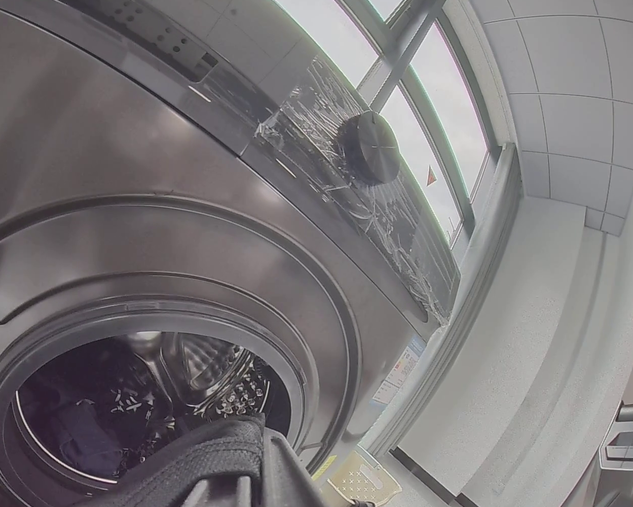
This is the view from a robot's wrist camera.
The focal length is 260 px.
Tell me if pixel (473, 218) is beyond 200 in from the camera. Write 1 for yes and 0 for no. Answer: 0
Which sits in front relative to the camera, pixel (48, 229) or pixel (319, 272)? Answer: pixel (48, 229)
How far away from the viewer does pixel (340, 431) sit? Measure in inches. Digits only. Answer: 12.3
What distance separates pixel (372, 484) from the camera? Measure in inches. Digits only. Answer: 28.7
